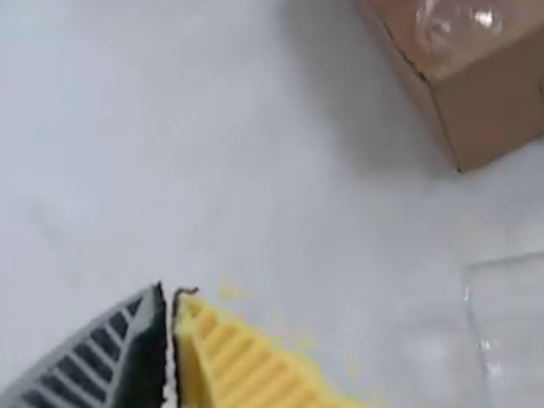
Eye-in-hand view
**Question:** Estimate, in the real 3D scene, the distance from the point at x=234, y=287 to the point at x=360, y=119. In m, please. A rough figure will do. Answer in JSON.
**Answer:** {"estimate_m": 0.09}

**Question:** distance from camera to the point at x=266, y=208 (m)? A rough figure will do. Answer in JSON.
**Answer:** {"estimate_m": 0.31}

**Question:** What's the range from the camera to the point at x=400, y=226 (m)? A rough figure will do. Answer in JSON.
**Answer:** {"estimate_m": 0.27}

